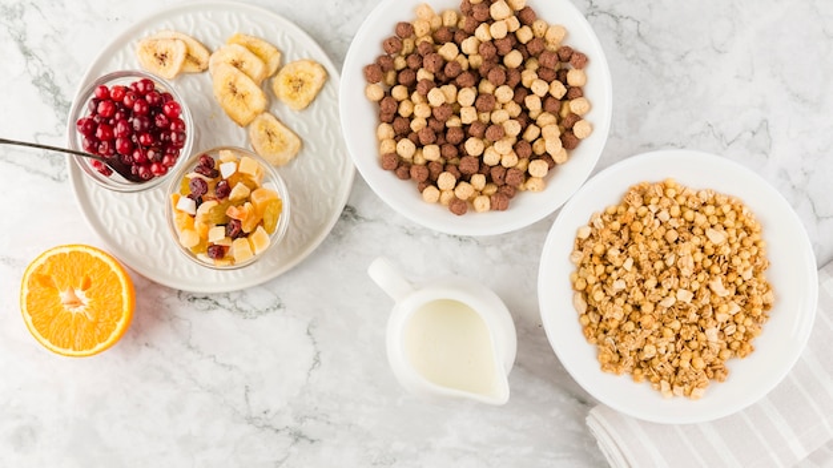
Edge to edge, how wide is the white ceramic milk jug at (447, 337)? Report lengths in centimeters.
8.0 cm

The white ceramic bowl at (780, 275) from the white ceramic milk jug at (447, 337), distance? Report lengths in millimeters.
228 mm

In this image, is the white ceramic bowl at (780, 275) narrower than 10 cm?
no

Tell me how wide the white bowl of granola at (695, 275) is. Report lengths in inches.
7.2 in

